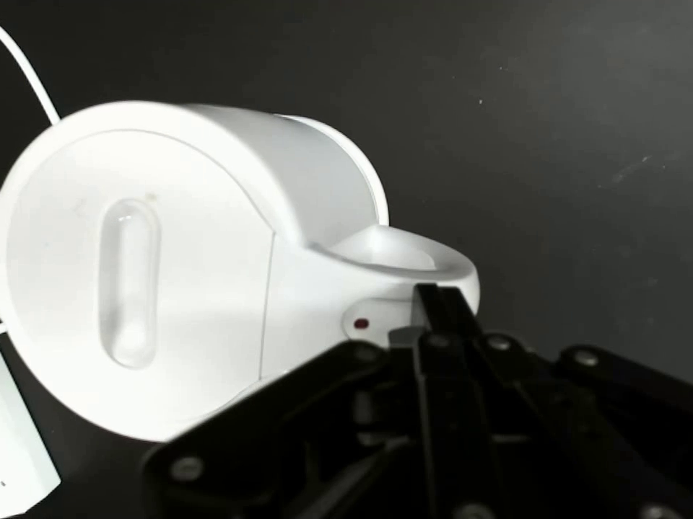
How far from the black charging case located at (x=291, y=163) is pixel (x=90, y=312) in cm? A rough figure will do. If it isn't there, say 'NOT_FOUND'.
NOT_FOUND
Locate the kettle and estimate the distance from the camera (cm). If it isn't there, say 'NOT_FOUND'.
(x=203, y=267), 17 centimeters
